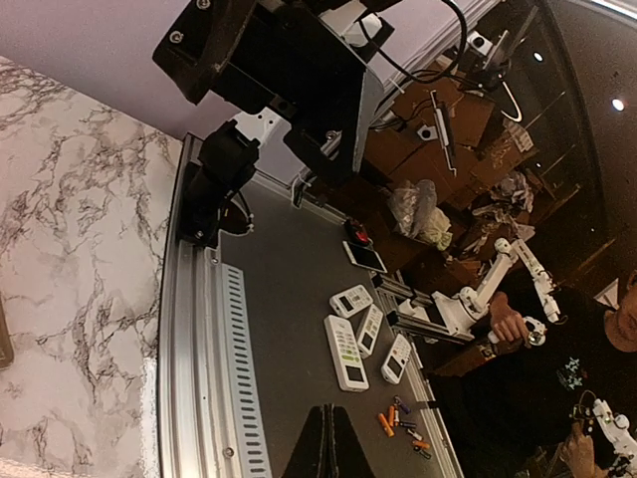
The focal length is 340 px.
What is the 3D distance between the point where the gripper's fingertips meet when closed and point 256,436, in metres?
0.31

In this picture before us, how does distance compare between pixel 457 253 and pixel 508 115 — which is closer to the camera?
pixel 508 115

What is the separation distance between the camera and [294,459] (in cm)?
6.4

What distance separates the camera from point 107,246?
1.188ft

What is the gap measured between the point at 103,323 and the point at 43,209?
0.553 feet

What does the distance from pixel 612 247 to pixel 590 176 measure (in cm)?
110.6

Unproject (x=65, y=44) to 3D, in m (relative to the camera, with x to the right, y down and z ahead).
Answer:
(-0.497, -0.386, 0.428)

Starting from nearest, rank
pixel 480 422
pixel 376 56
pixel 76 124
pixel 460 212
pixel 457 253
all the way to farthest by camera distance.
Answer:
pixel 76 124 → pixel 376 56 → pixel 480 422 → pixel 460 212 → pixel 457 253

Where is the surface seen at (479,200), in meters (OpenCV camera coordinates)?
(1.499, -0.441, 3.011)

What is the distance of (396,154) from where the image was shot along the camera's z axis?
2288 mm

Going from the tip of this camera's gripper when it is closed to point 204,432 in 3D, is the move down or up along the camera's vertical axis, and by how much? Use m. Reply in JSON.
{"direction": "down", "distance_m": 0.145}

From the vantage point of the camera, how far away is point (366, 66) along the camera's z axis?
170 millimetres

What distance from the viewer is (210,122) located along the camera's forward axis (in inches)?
25.70

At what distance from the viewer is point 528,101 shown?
2.44 m

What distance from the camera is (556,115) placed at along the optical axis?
247.8cm

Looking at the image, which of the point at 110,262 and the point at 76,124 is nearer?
the point at 110,262

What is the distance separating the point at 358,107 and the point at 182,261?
1.208ft

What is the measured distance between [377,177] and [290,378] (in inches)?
75.10

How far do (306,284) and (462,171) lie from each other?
2.48 metres

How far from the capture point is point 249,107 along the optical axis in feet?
0.58

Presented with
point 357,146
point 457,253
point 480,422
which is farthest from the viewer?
point 457,253

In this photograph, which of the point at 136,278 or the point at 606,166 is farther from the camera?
the point at 606,166

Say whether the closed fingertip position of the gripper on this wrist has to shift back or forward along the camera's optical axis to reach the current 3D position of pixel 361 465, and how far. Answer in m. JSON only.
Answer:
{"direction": "back", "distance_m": 0.032}

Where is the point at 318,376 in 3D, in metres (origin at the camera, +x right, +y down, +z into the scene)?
(-0.010, 0.196, 0.478)

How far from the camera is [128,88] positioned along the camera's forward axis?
539 mm

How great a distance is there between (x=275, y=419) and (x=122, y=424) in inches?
7.39

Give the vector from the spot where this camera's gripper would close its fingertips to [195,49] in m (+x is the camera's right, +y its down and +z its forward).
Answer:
(-0.060, -0.143, 0.035)
